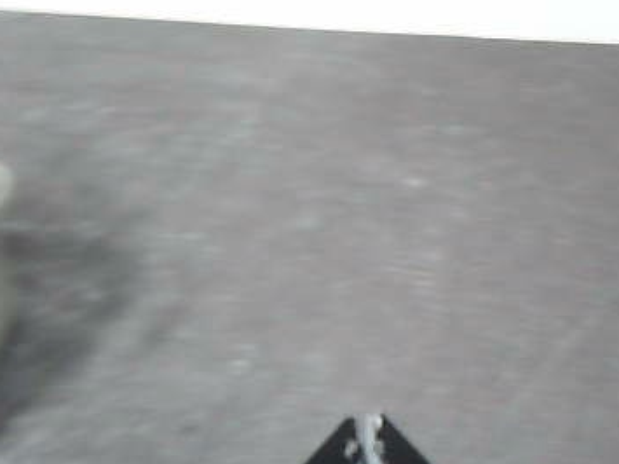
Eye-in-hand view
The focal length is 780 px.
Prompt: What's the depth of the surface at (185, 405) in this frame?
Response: 15.4 in

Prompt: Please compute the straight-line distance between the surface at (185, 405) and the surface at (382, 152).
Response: 10.8 in

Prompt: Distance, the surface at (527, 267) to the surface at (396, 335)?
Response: 3.9 in

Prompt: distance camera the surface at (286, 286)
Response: 18.3 in

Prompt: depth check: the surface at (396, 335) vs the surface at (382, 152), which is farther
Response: the surface at (382, 152)

